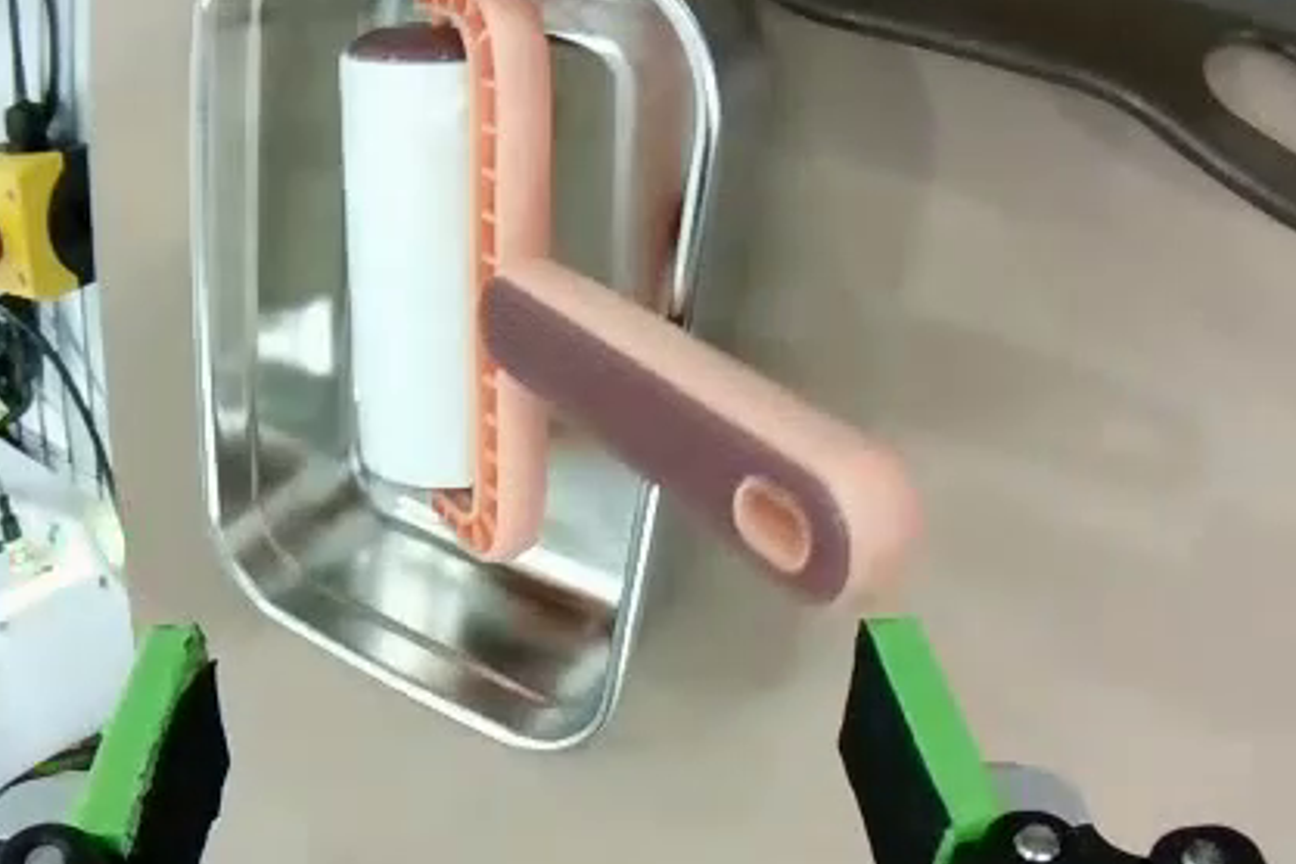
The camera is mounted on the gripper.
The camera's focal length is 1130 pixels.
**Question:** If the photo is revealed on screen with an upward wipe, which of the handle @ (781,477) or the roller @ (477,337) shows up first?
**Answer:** the handle

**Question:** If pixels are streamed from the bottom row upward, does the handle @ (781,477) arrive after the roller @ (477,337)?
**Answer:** no

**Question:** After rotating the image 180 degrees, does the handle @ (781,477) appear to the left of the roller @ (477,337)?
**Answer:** yes

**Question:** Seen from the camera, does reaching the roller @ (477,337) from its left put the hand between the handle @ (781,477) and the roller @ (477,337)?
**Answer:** no

